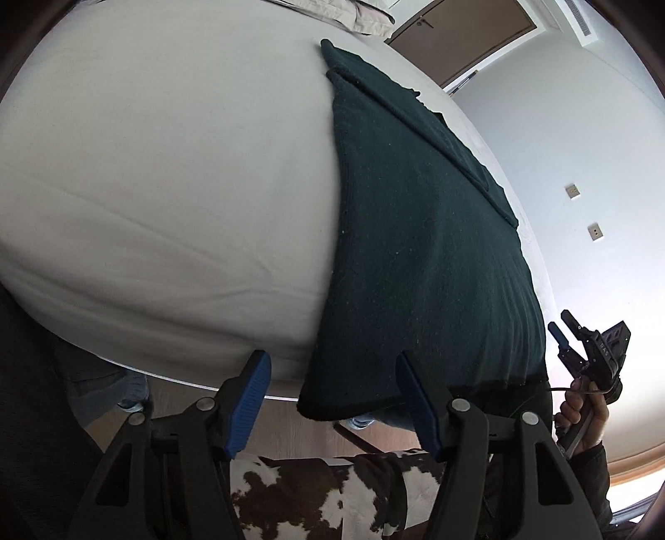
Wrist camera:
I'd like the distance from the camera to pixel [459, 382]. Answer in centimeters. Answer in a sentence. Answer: Pixel [459, 382] sits about 16 centimetres away.
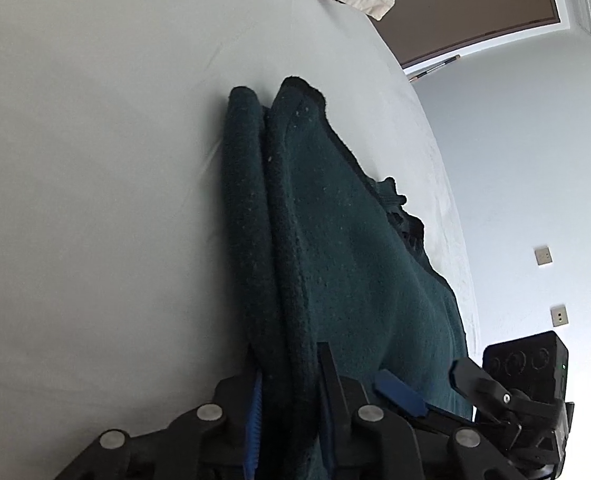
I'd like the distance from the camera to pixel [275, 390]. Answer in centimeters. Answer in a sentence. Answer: Pixel [275, 390] sits about 10 centimetres away.
